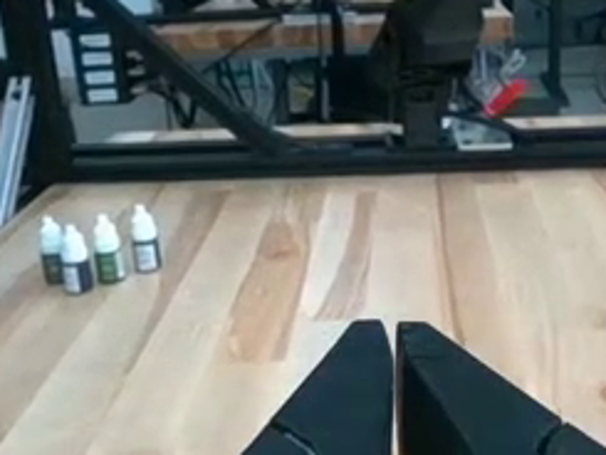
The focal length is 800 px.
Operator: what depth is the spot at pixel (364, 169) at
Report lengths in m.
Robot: 0.759
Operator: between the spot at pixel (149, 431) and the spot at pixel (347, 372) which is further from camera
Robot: spot at pixel (149, 431)
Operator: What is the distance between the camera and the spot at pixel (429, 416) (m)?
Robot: 0.086
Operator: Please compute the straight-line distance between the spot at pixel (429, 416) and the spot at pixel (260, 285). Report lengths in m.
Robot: 0.473
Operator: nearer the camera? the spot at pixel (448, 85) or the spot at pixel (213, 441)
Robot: spot at pixel (213, 441)
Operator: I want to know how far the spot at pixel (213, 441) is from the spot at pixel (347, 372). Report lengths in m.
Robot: 0.322
